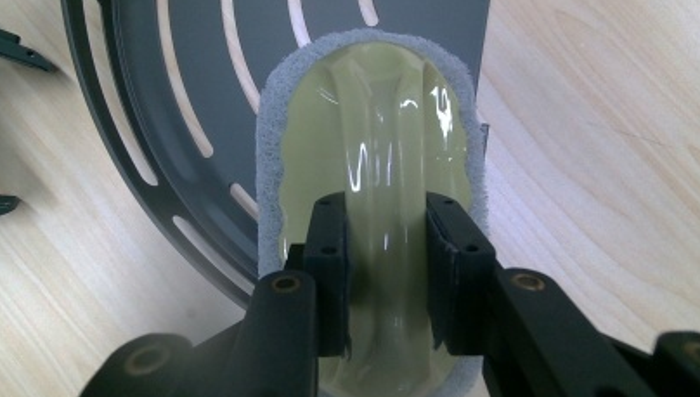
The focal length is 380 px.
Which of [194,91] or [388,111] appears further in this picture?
[194,91]

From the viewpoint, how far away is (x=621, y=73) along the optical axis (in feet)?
0.663

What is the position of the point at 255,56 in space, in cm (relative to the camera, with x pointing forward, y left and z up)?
(21.8, 5.5, 8.2)

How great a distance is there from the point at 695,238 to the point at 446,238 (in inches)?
8.06

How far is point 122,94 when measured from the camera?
215 millimetres

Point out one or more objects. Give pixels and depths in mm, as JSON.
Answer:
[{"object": "scrubber", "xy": [385, 123], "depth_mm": 94}]

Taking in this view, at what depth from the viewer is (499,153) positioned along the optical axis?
0.686ft

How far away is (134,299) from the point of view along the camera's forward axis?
23.0cm

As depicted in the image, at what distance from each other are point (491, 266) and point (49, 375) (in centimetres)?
28.9

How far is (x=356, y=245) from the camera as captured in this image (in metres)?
0.092

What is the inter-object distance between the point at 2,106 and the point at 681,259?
410 mm

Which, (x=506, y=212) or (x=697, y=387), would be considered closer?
(x=697, y=387)

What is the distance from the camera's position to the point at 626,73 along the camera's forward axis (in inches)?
7.95

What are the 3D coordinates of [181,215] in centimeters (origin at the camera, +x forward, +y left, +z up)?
(21.2, 9.5, -1.0)

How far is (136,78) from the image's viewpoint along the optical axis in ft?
0.722

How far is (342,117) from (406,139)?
17 mm

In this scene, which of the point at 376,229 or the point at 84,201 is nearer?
the point at 376,229

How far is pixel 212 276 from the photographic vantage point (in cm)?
18.5
